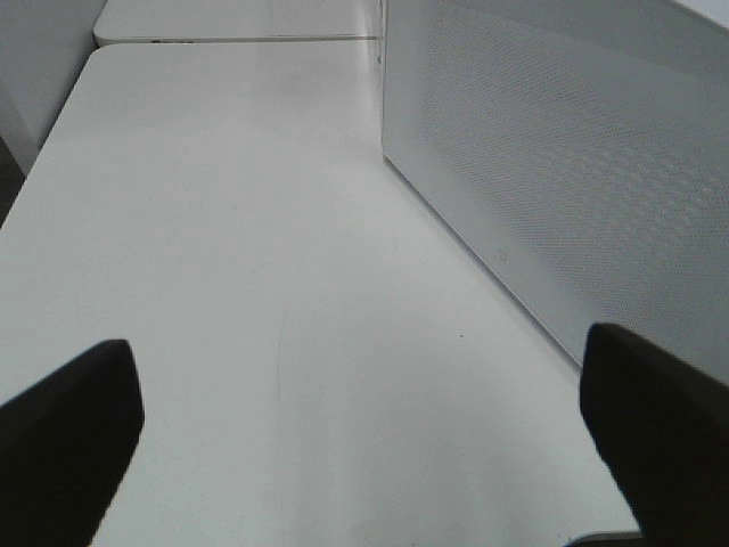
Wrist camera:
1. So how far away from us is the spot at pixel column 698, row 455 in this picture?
Looks like 3.4 inches.
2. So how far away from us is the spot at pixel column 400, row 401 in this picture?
Looks like 15.3 inches.
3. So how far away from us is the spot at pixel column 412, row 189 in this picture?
Looks like 20.7 inches.
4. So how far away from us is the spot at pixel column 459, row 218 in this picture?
Looks like 18.4 inches.
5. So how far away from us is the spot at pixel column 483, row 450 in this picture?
Looks like 14.4 inches.
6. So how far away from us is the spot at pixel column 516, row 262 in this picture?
Looks like 16.6 inches.
